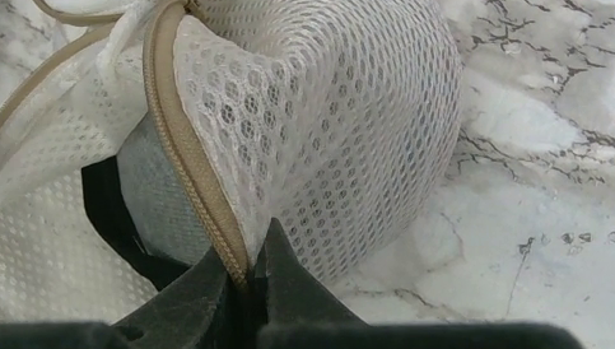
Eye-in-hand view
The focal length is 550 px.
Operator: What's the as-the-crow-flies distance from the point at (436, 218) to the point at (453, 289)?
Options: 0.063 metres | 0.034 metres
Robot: 0.034 metres
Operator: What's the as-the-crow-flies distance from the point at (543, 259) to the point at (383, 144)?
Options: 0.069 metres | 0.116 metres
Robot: 0.116 metres
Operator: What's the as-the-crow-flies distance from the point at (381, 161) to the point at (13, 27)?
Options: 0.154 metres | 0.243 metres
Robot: 0.243 metres
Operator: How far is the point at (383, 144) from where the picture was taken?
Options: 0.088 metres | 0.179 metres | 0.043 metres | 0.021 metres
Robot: 0.179 metres
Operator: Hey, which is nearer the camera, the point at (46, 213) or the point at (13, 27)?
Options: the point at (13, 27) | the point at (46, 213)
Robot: the point at (46, 213)
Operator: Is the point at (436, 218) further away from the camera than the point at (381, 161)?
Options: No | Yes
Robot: Yes
